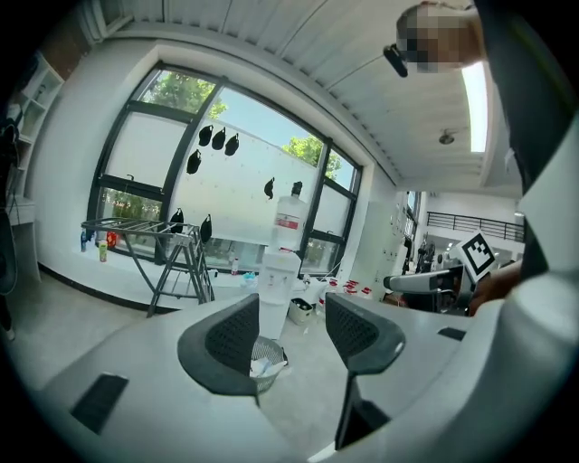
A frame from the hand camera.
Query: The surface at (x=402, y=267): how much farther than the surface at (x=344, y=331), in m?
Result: 2.26
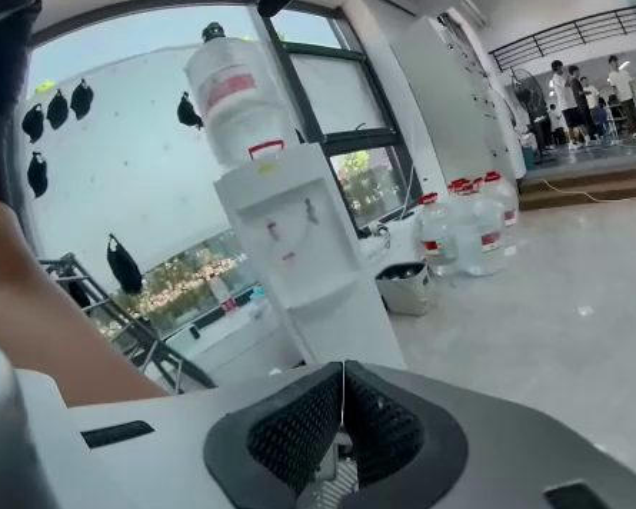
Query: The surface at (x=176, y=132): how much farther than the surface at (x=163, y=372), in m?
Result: 0.36
